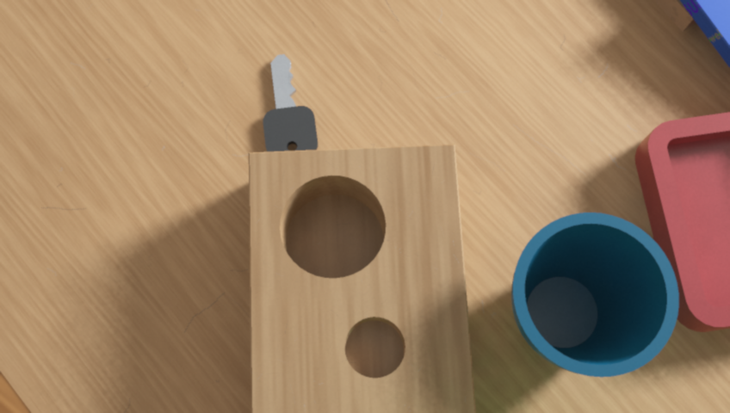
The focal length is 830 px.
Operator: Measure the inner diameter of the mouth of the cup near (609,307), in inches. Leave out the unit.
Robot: 1.7
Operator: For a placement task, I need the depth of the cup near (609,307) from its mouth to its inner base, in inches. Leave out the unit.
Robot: 1.7
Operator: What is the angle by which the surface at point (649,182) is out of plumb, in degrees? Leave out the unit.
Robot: 0
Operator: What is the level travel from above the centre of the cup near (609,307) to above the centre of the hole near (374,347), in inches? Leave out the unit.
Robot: 2.7
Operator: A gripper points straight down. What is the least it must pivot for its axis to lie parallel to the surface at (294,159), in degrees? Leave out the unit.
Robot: 90
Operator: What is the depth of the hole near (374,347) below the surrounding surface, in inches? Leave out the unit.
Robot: 0.4
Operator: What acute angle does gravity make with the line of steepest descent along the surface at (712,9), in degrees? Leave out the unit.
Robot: 81
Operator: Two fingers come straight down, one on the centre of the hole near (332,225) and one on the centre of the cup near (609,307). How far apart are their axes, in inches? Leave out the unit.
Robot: 3.4
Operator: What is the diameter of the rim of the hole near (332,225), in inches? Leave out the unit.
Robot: 1.4
